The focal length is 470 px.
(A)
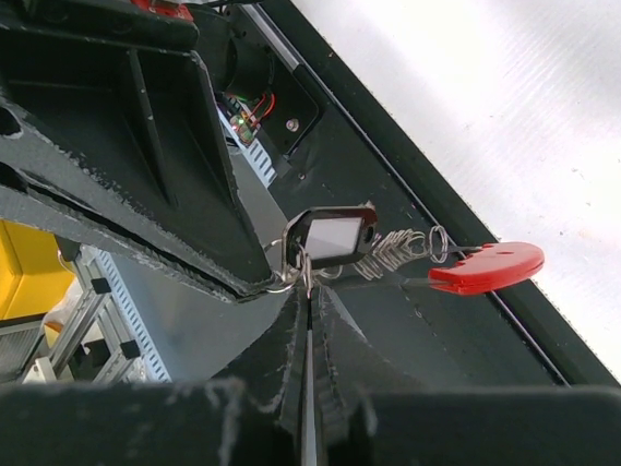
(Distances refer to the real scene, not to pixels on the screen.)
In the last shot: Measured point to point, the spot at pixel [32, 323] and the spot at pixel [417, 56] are 104.4 in apart.
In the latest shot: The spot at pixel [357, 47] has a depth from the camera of 18.3 in.
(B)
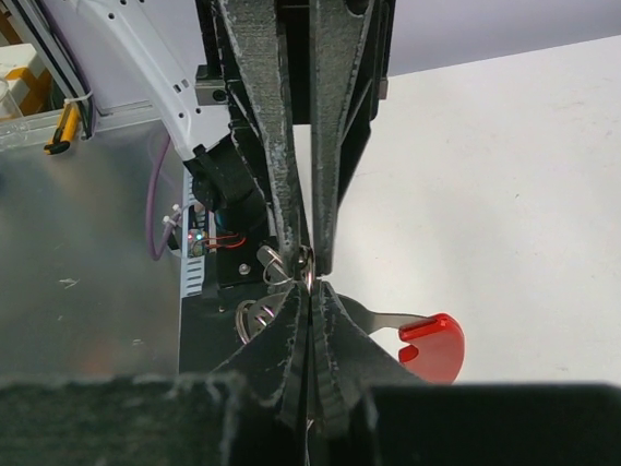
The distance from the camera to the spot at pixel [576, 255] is 21.1 in.
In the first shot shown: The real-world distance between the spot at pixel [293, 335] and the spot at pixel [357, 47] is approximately 16.7 in.
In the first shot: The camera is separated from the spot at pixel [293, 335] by 3.9 in.
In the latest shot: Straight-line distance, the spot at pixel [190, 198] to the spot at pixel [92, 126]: 10.4 in.
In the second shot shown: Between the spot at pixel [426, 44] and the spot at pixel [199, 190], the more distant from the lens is the spot at pixel [426, 44].
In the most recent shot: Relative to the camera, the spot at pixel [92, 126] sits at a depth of 30.8 in.
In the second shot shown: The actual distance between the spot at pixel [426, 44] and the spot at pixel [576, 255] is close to 17.6 in.
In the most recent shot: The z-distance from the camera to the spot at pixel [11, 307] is 23.3 in.
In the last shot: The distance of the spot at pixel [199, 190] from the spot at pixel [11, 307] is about 11.5 in.
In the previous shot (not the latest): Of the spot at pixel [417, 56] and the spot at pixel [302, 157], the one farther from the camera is the spot at pixel [302, 157].
